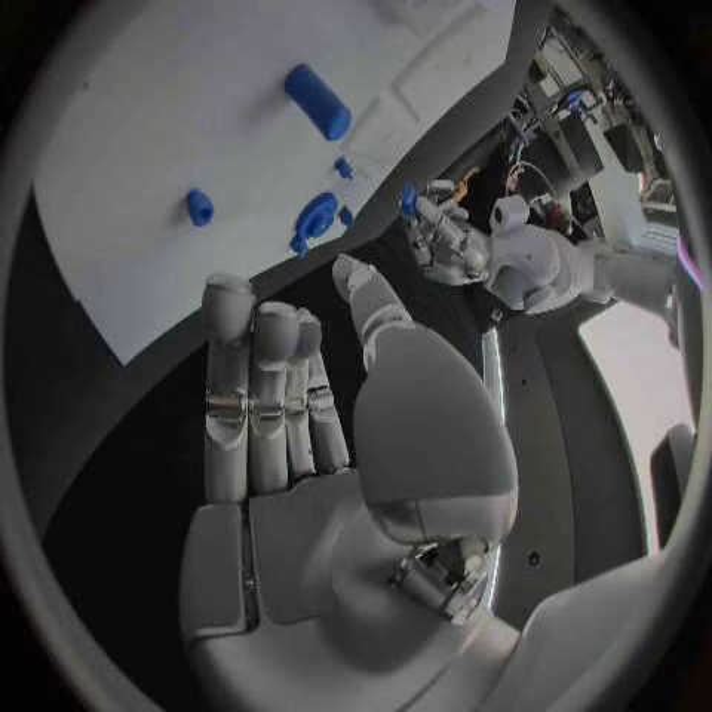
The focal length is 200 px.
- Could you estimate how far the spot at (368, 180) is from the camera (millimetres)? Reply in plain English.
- From where the picture was taken, the spot at (368, 180) is about 268 mm away.
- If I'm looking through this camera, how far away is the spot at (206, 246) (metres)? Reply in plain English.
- In this image, the depth of the spot at (206, 246) is roughly 0.125 m.
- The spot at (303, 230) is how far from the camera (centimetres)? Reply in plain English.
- From the viewpoint of this photo, the spot at (303, 230) is 22.7 cm away.
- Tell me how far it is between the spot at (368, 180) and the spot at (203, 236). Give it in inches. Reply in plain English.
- The distance of the spot at (368, 180) from the spot at (203, 236) is about 9.9 in.
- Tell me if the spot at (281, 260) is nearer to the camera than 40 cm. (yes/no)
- Yes
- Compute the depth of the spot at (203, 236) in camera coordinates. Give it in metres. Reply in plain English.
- The z-distance from the camera to the spot at (203, 236) is 0.114 m.
